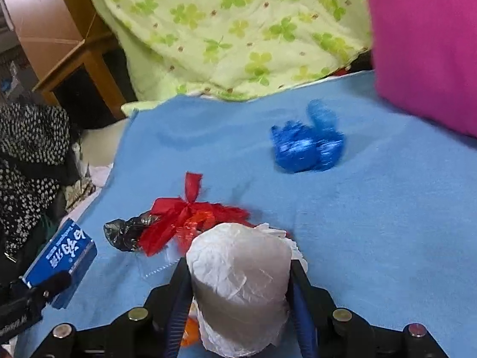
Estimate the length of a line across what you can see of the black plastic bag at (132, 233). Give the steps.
Real size ≈ 5.0 cm
Opposite edges: (129, 218), (137, 250)
Apparent size = √((137 - 129)² + (250 - 218)²) = 33 px
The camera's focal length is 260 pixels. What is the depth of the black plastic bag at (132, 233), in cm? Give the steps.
Depth = focal length × real size / apparent size = 260 × 5.0 / 33 = 39.4 cm
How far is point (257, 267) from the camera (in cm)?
10.2
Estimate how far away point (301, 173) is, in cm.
37.0
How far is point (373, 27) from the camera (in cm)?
35.9
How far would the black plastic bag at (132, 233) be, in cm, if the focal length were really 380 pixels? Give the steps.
Depth = focal length × real size / apparent size = 380 × 5.0 / 33 = 57.6 cm
